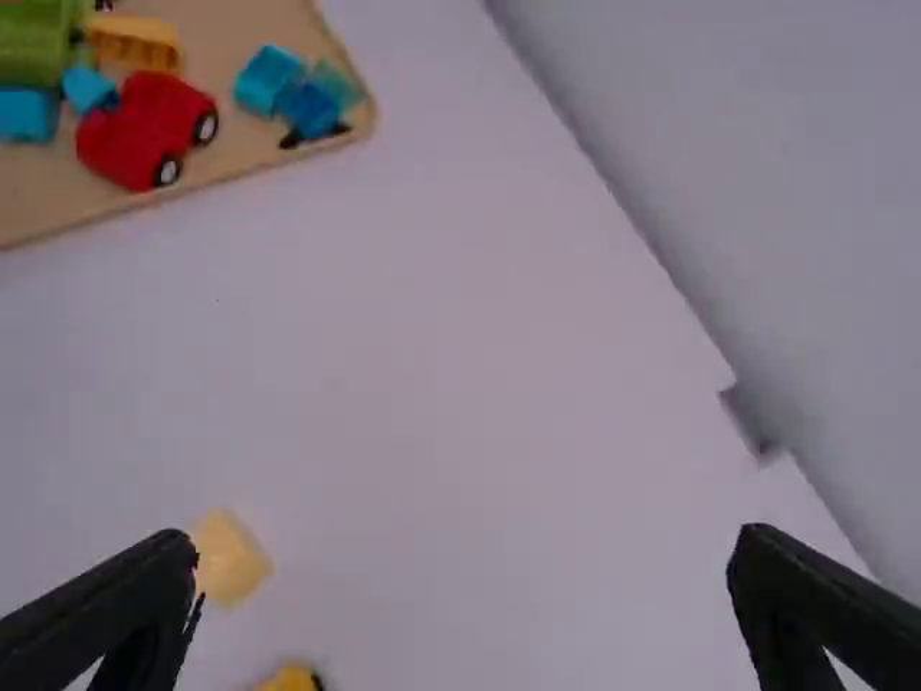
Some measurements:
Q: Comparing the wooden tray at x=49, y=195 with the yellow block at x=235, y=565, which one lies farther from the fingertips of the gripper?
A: wooden tray
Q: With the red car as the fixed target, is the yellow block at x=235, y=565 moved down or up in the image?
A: up
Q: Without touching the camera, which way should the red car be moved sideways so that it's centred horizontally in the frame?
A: right
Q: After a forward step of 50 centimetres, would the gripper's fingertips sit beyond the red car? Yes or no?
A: Yes.
